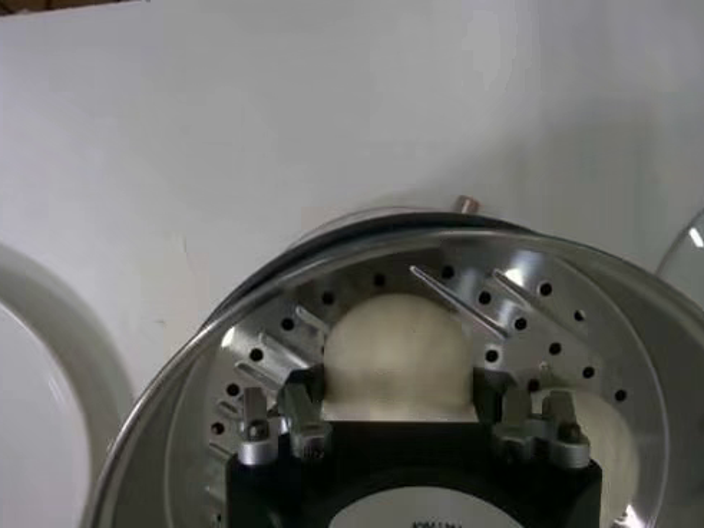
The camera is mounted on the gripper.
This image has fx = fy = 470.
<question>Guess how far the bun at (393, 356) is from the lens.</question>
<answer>224 mm</answer>
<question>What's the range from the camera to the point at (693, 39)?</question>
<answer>365 mm</answer>
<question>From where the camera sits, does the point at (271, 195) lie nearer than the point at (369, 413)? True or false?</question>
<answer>false</answer>
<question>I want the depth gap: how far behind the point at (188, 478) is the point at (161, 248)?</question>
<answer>125 mm</answer>
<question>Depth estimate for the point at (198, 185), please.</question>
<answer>372 mm</answer>
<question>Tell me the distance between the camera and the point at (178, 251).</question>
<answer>379 mm</answer>
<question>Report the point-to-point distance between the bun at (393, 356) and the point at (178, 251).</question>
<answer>228 mm</answer>
